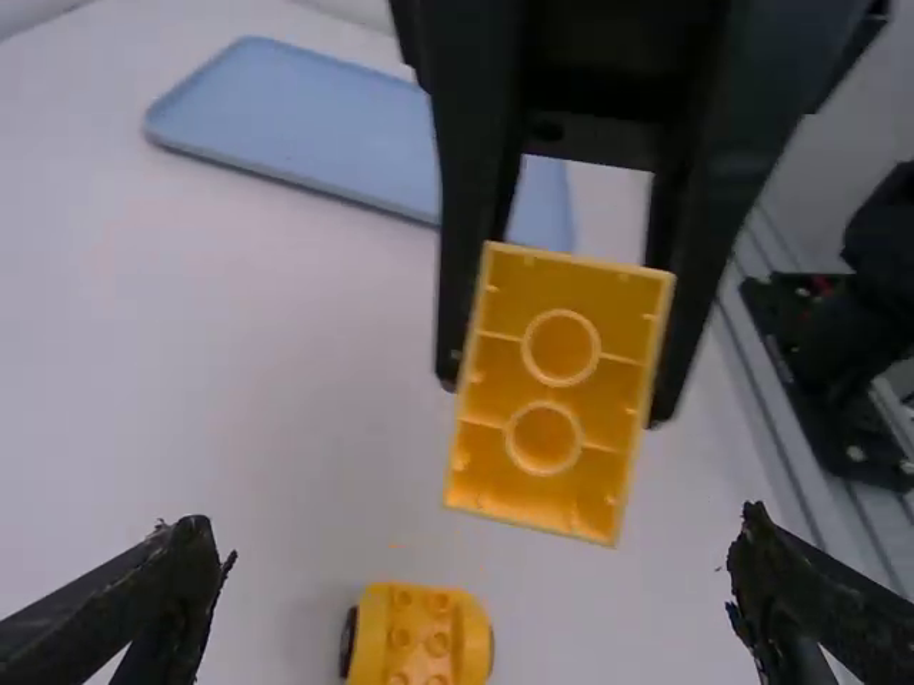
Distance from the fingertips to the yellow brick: 0.031 meters.
